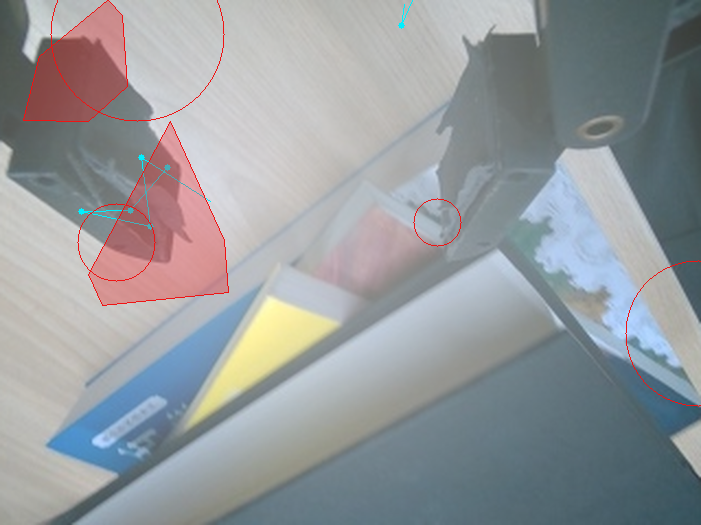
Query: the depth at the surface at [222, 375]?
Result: ~14.6 centimetres
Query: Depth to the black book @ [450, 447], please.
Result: ~11.1 centimetres
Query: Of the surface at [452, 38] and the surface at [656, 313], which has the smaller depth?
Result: The surface at [452, 38]
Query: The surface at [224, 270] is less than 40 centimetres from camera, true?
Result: Yes
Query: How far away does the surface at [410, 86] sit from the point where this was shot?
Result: ~16.5 centimetres
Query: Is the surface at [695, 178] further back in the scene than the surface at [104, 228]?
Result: Yes
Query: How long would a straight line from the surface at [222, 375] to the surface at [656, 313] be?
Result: ~19.4 centimetres
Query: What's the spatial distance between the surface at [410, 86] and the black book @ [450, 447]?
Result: ~11.7 centimetres
